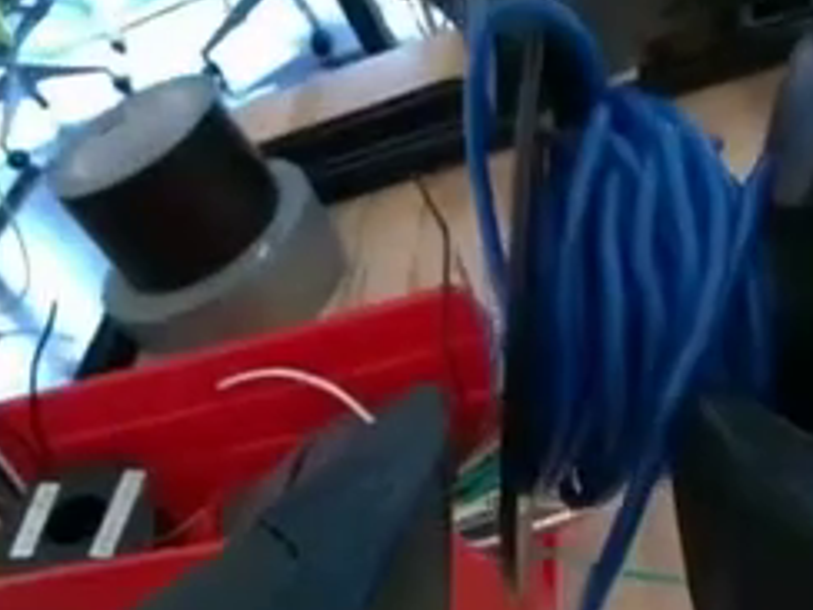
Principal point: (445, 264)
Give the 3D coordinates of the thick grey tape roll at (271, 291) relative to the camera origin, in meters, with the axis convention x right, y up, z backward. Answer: (-0.095, -0.015, -0.588)
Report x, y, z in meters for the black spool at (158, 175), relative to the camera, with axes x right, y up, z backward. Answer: (-0.148, 0.046, -0.555)
